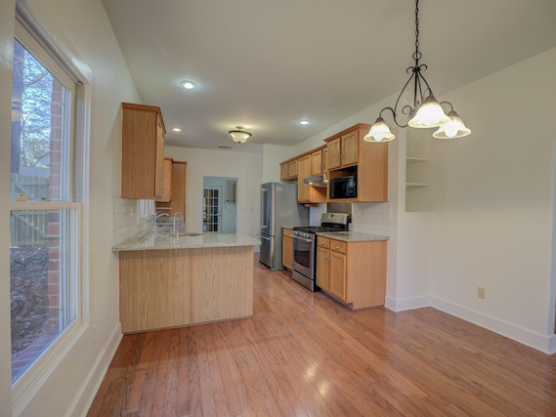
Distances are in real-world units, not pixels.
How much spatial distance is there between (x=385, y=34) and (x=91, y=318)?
121 inches

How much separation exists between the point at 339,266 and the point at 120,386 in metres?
2.44

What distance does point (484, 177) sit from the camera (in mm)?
2745

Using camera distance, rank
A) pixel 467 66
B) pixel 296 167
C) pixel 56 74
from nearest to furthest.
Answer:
pixel 56 74, pixel 467 66, pixel 296 167

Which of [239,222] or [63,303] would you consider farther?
[239,222]

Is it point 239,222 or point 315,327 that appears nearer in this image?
point 315,327

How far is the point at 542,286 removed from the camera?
229 centimetres

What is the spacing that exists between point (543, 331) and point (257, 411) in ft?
8.47

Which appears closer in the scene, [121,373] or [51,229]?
[51,229]

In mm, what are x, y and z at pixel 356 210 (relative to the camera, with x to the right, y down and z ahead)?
(1208, 32, 3985)

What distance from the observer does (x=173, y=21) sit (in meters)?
2.07

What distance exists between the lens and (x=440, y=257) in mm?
3223

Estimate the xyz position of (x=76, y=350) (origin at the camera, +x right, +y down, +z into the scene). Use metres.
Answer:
(-1.17, 0.82, 1.56)

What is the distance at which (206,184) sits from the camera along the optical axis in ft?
23.8

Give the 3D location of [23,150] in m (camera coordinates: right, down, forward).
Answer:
(-1.12, -0.25, 1.19)

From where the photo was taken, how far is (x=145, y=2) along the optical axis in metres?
1.88

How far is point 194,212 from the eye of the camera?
647cm

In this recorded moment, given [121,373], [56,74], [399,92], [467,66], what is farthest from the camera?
[399,92]

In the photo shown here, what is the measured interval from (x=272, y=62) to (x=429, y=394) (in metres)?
3.03

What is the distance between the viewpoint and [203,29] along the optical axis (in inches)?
84.6

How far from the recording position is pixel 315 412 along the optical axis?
1.61 m

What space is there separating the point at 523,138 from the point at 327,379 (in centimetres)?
280

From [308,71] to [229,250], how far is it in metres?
2.08
